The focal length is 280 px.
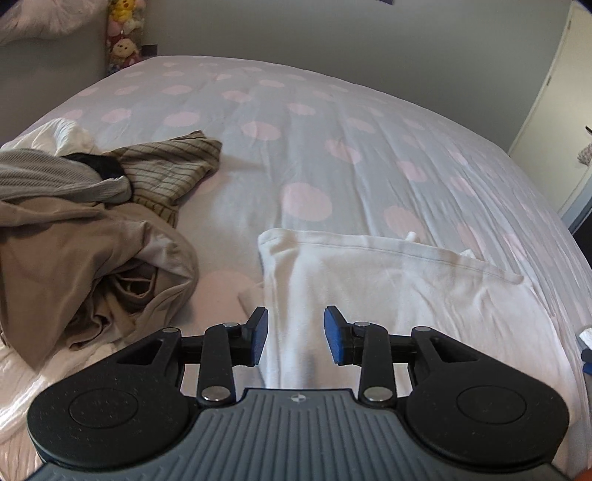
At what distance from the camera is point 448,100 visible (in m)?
1.611

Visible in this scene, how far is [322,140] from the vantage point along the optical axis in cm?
48.7

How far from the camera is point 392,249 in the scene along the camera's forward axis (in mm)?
328

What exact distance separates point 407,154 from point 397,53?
1.419 meters

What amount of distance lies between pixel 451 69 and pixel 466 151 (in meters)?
1.268

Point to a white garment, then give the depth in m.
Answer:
(389, 281), 0.293 m

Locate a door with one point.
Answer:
(555,111)

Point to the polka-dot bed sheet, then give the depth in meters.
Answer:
[307, 148], 0.452 meters

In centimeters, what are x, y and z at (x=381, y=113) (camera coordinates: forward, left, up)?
(73.6, -25.4, 38.0)

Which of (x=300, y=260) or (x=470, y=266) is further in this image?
(x=470, y=266)

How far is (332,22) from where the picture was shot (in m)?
1.323

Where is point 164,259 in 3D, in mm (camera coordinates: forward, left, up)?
(185, 96, -13)

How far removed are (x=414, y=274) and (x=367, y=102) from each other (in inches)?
26.82

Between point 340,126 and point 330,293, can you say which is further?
point 340,126

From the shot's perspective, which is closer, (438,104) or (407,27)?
(407,27)

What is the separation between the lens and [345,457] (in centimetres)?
3.9

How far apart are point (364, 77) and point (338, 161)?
1.531m

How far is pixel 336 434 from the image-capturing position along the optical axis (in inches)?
1.79

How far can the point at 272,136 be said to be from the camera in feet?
1.492

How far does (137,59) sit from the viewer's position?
1.349 metres
